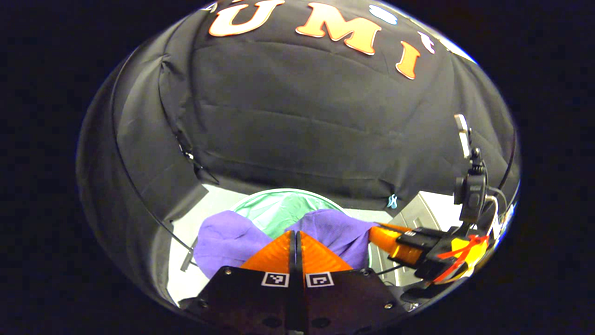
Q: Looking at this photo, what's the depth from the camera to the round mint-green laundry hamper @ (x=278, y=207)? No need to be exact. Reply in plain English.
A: In camera coordinates, the round mint-green laundry hamper @ (x=278, y=207) has a depth of 18 inches.
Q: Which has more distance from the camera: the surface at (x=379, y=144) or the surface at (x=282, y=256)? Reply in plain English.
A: Between the surface at (x=282, y=256) and the surface at (x=379, y=144), the one lying at greater depth is the surface at (x=379, y=144).
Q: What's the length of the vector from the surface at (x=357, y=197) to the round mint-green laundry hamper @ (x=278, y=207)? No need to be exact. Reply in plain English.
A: Measured in 3D, the distance from the surface at (x=357, y=197) to the round mint-green laundry hamper @ (x=278, y=207) is 27 inches.
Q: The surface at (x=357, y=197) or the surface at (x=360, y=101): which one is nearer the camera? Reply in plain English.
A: Between the surface at (x=357, y=197) and the surface at (x=360, y=101), the one more in the foreground is the surface at (x=360, y=101).
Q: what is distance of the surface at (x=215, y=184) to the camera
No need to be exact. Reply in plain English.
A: The range from the camera to the surface at (x=215, y=184) is 35 inches.
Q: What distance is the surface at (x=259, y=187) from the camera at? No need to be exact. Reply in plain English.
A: From the viewpoint of this photo, the surface at (x=259, y=187) is 34 inches away.
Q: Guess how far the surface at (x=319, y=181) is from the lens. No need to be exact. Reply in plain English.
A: The z-distance from the camera to the surface at (x=319, y=181) is 33 inches.
